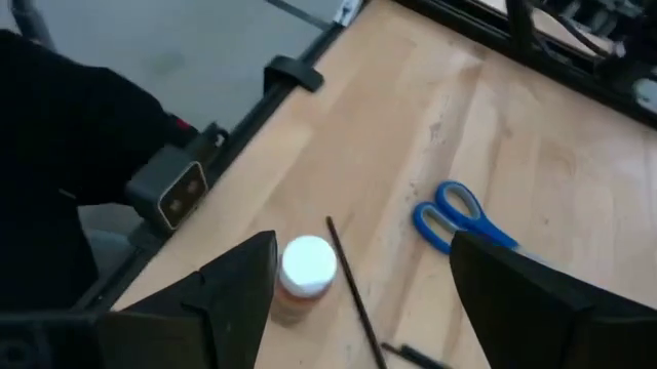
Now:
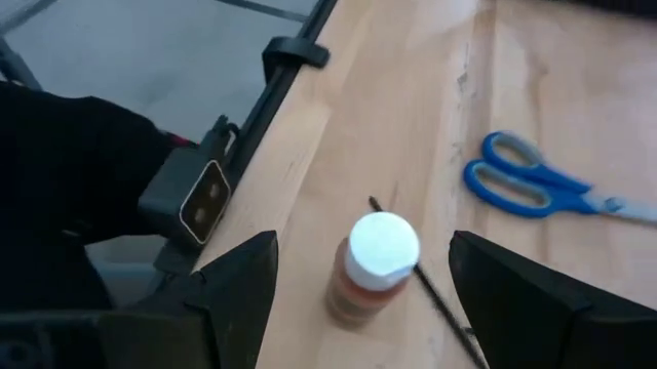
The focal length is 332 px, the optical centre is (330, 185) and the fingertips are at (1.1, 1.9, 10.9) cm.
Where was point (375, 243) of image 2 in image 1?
[301, 259]
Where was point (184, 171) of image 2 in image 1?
[169, 167]
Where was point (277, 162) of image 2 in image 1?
[255, 169]
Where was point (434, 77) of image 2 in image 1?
[412, 120]
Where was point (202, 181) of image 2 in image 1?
[183, 178]
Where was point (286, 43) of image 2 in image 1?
[287, 64]
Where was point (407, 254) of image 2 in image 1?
[325, 272]
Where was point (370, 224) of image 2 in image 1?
[302, 245]
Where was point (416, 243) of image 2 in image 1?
[334, 265]
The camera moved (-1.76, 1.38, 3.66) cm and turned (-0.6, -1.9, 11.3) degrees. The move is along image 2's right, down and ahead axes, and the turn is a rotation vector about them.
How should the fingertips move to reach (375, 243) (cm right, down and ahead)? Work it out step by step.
Match in image 1: (301, 259)
Lens distortion: small
With the camera's turn undone = (301, 259) rotated by (0.6, 1.9, -11.3) degrees = (327, 258)
Shift in x = 327 - 375 = -48 px
Pixels from centre = 327 - 330 = -3 px
Depth = (focal length * move right - pixels from centre * move ahead) / shift = (332 * (-1.76) - (-3) * 3.66) / (-48) = (-584.32 - (-10.98)) / (-48) = -573.34 / (-48) = 11.9 cm
Right of the camera = (x - centre x) * depth / focal length = (375 - 330) * 11.9 / 332 = 1.6 cm
Down from the camera = (y - centre y) * depth / focal length = (243 - 185) * 11.9 / 332 = 2.1 cm
Offset = (right, down, depth) - fingertips = (1.6, 2.1, 11.9) - (1.1, 1.9, 10.9) = (0.5, 0.2, 1.0) cm
Between the fingers? maybe
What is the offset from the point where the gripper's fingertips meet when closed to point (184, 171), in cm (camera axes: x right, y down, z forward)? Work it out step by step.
Match in image 1: (169, 167)
Lens distortion: small
With the camera's turn undone = (169, 167) rotated by (0.6, 1.9, -11.3) degrees = (182, 194)
Shift in y = 194 - 171 = 23 px
Pixels from centre = 194 - 185 = 9 px
Depth = (focal length * move down - pixels from centre * move ahead) / shift = (332 * 1.38 - 9 * 3.66) / 23 = (458.16 - 32.94) / 23 = 425.22 / 23 = 18.5 cm
Right of the camera = (x - centre x) * depth / focal length = (184 - 330) * 18.5 / 332 = -8.1 cm
Down from the camera = (y - centre y) * depth / focal length = (171 - 185) * 18.5 / 332 = -0.8 cm
Offset = (right, down, depth) - fingertips = (-8.1, -0.8, 18.5) - (1.1, 1.9, 10.9) = (-9.2, -2.7, 7.6) cm
Between the fingers? no
